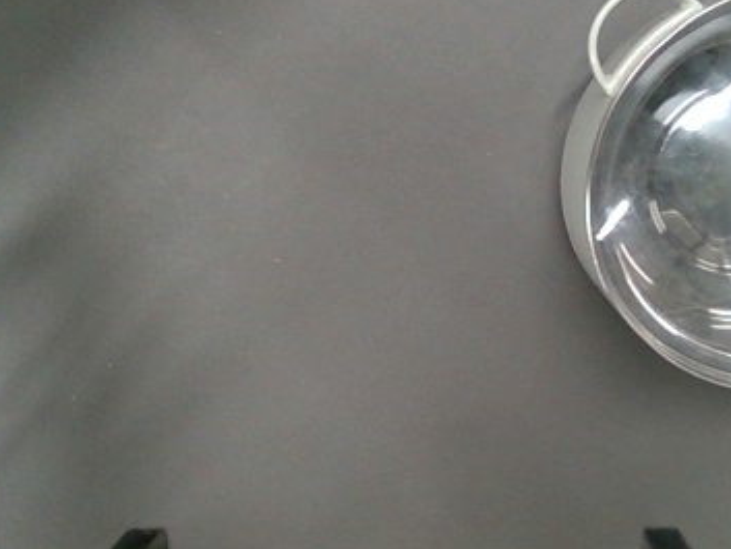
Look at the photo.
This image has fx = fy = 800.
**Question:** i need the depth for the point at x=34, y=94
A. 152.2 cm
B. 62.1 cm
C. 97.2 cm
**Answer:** B. 62.1 cm

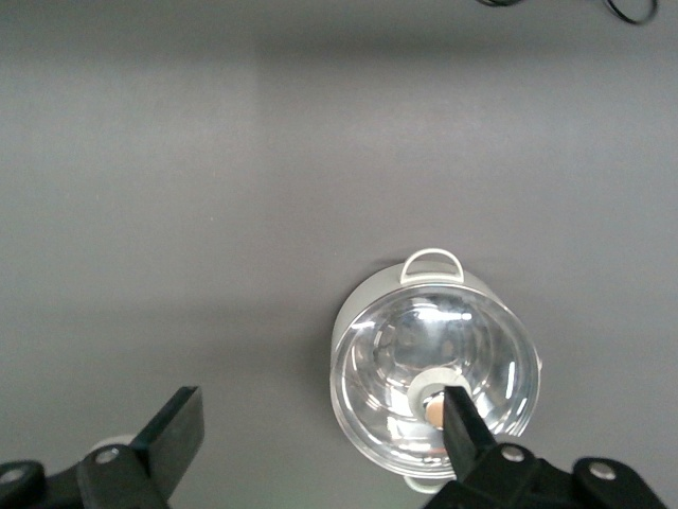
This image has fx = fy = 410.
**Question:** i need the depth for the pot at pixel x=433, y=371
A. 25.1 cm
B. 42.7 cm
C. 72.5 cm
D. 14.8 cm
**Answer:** B. 42.7 cm

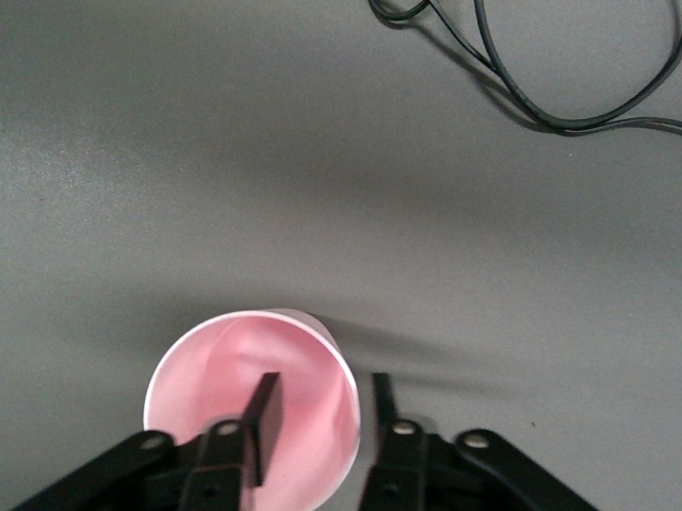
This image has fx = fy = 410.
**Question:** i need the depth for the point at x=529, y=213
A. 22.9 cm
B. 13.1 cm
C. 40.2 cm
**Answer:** A. 22.9 cm

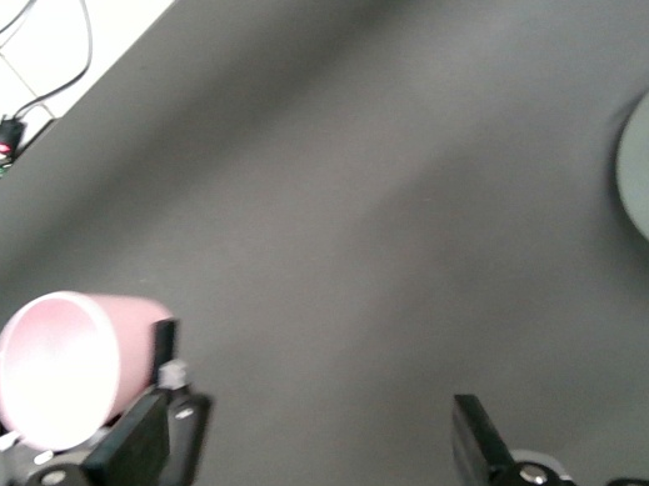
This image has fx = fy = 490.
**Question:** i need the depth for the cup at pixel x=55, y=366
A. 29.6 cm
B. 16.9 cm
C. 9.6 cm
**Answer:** A. 29.6 cm

